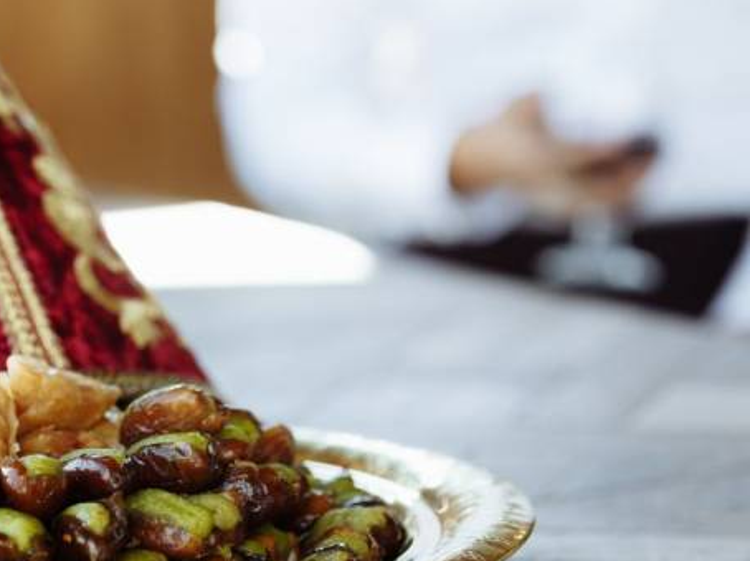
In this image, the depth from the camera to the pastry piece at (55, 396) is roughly 36.0 inches.
